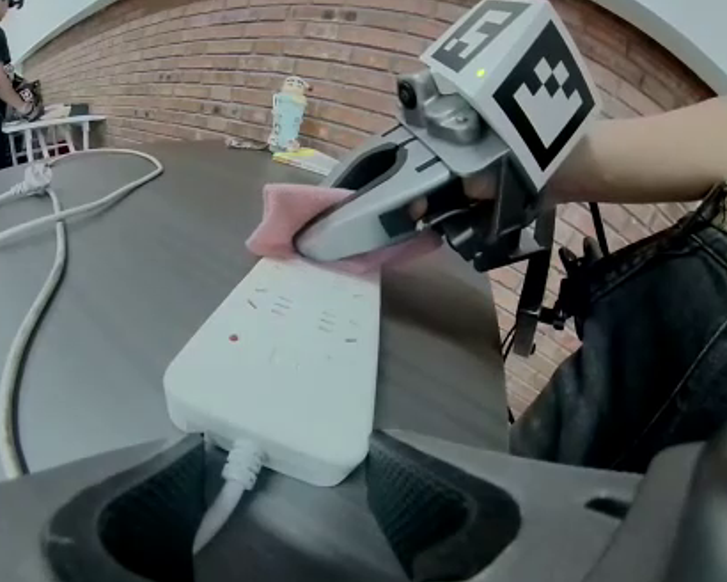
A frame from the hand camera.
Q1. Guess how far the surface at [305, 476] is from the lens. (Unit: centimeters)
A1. About 9 centimeters.

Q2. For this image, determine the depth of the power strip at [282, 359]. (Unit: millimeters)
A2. About 107 millimeters.

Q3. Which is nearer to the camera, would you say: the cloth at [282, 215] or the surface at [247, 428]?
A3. The surface at [247, 428].

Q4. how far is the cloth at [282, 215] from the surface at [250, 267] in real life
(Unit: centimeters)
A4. About 7 centimeters.

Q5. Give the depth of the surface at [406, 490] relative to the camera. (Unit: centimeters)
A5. About 7 centimeters.

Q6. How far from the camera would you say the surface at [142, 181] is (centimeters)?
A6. About 28 centimeters.

